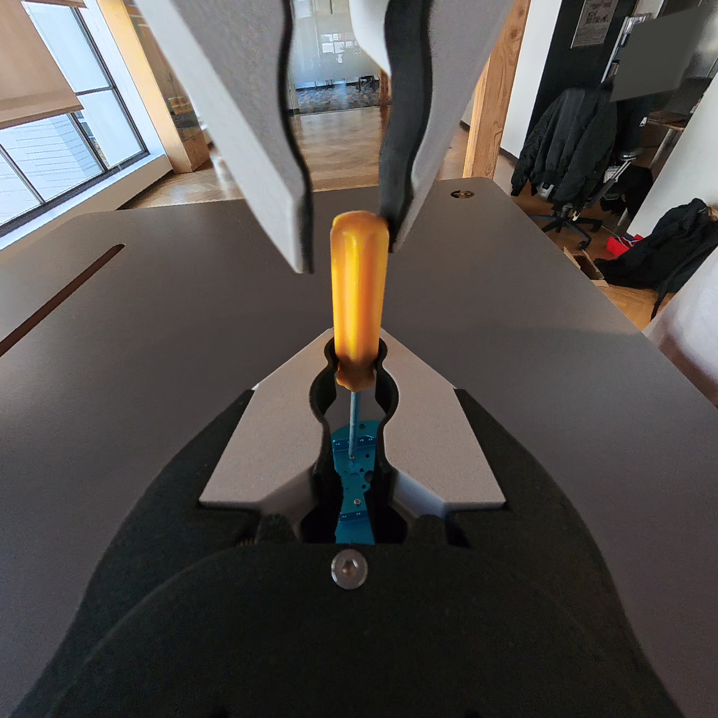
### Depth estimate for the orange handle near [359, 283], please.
~9.0 centimetres

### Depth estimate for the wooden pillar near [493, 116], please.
~193.6 centimetres

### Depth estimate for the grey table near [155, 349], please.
~28.3 centimetres

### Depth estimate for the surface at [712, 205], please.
~190.8 centimetres

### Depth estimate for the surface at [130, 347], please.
~28.7 centimetres

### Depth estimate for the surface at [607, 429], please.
~19.1 centimetres

